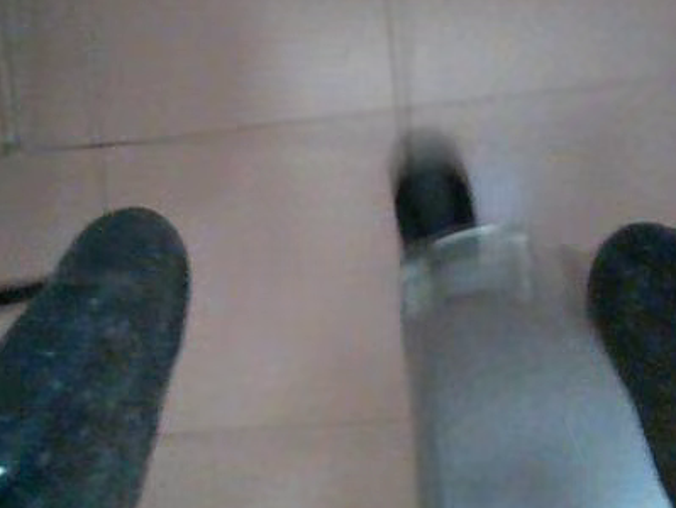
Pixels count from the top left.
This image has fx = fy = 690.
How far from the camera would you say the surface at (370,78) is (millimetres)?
618 mm, roughly.
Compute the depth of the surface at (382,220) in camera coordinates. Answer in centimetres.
The camera is 64.1 cm from the surface at (382,220).
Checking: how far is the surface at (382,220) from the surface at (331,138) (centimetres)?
Just about 9.1 cm.
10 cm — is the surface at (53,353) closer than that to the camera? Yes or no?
yes
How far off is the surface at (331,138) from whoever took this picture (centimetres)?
It's 63.3 cm away.
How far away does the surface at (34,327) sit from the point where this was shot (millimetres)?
The surface at (34,327) sits about 69 mm away.
